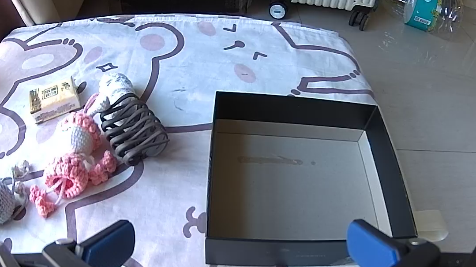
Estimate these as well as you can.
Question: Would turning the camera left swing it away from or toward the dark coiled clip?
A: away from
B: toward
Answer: B

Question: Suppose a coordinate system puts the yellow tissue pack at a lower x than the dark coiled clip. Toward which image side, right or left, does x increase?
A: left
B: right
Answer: B

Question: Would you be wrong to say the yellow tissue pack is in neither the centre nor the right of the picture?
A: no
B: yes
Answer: A

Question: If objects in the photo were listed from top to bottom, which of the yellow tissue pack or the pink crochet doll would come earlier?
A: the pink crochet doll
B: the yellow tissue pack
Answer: B

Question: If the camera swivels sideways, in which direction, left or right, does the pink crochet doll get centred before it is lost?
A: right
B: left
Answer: B

